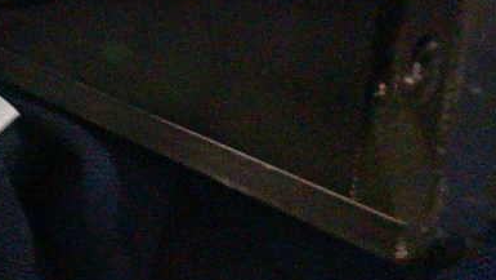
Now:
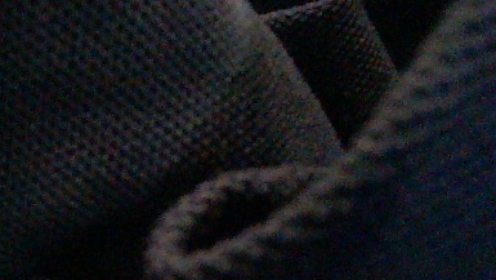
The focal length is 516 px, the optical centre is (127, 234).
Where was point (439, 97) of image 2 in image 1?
out of view
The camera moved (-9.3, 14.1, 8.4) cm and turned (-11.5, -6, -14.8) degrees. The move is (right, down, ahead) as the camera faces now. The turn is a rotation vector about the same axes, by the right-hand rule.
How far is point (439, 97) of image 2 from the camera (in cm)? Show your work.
Same point in image 1: out of view, so can't triangulate
Depth by eye ~ 4.7 cm
